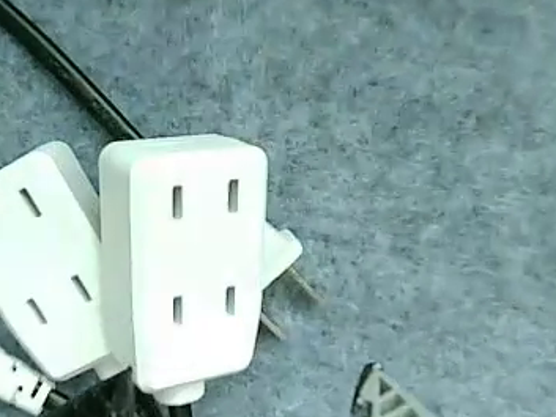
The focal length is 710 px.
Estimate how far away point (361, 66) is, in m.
0.160
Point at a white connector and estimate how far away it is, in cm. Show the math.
Location: (181, 199)
Edges: (103, 269), (260, 269)
Apparent size = 260 − 103 = 157 px
Actual size ≈ 3.3 cm
Depth = focal length × actual size ÷ apparent size = 710 × 3.3 ÷ 157 = 14.9 cm
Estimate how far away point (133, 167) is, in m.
0.133
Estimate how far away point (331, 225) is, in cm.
16.8
